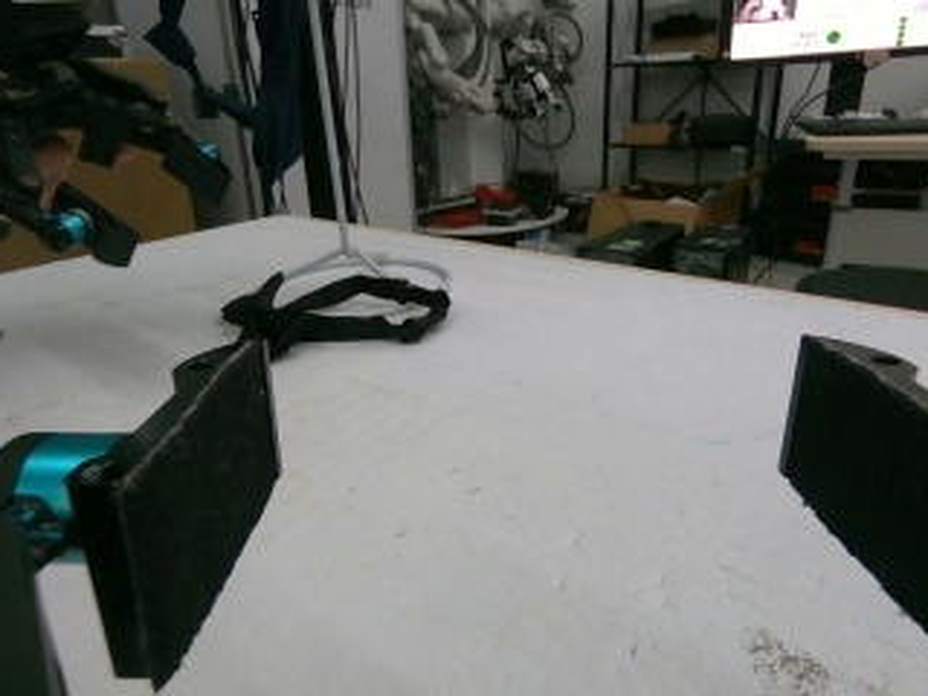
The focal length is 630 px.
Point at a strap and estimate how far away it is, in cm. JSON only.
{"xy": [285, 326], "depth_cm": 34.4}
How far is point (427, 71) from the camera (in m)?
2.73
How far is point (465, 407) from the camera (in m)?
0.28
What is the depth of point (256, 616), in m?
0.18
